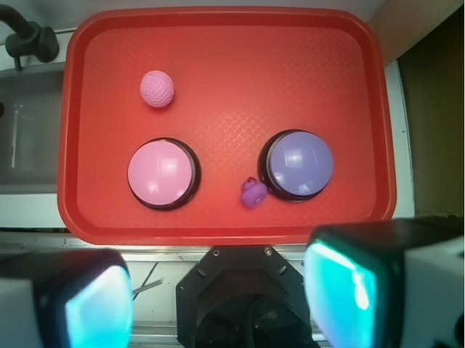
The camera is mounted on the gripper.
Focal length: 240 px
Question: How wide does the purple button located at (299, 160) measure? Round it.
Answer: 8 cm.

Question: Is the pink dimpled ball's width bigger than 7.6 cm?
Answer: No.

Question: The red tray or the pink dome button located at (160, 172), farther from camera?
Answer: The red tray.

